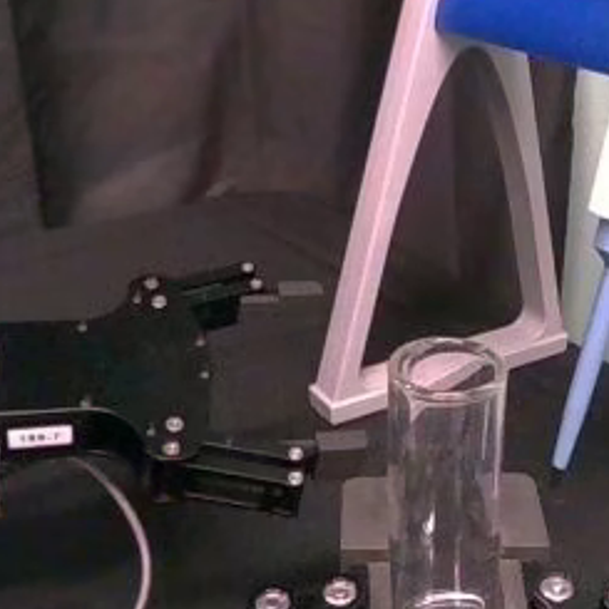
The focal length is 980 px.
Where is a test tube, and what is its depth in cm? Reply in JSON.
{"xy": [448, 423], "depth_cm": 13.6}
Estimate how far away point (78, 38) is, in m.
0.726
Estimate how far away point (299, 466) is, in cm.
34.7
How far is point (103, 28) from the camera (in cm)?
73.4
